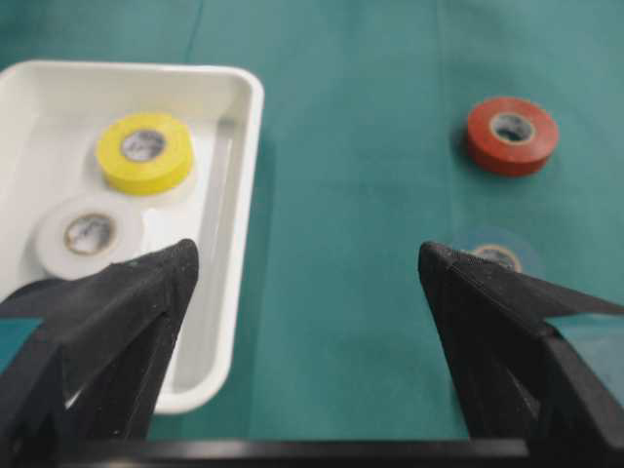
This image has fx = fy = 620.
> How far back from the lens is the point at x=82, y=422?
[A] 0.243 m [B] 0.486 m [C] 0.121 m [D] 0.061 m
C
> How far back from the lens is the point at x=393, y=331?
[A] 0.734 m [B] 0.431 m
B
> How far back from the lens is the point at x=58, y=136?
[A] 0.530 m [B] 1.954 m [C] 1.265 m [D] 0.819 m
A
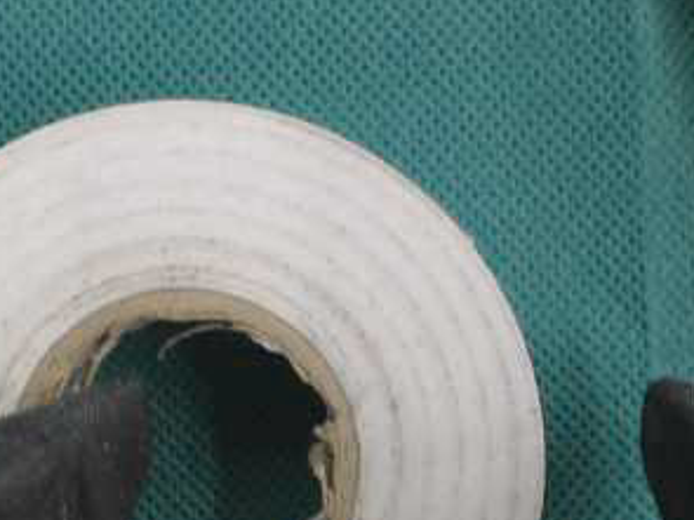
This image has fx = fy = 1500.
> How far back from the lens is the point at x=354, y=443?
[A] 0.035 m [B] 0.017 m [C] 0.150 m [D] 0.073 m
C
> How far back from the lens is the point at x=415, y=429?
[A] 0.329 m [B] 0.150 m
B
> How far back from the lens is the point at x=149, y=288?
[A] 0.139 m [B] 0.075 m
A
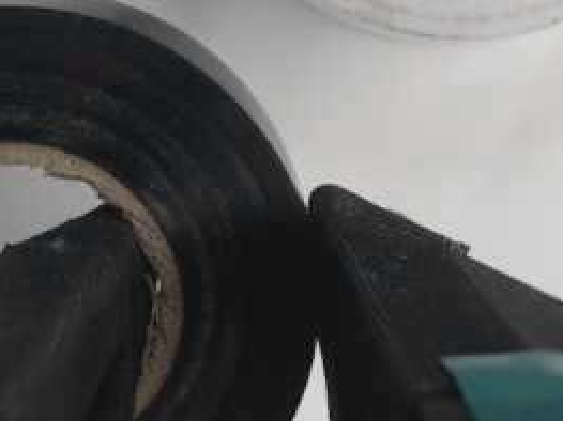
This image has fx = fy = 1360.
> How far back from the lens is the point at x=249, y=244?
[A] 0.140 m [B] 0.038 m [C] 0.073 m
A
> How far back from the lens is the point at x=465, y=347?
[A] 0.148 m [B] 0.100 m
B
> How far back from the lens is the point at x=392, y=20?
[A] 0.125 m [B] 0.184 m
B
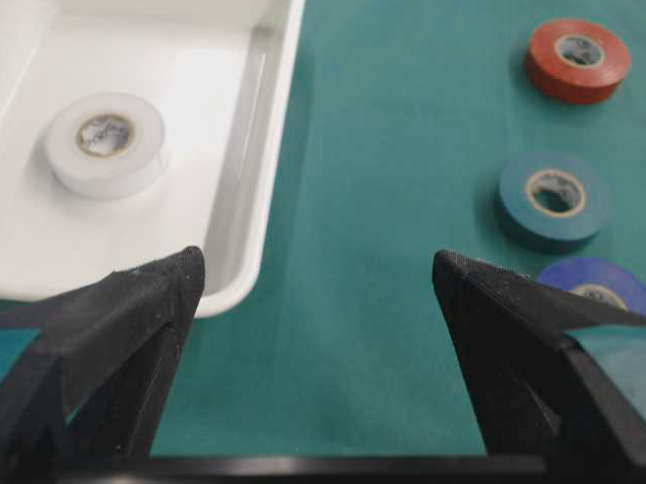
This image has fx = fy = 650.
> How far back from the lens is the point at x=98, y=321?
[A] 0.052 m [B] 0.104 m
B
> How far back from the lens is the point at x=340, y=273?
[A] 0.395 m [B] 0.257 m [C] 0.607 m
A
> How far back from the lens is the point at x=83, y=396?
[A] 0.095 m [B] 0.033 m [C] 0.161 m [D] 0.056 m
A
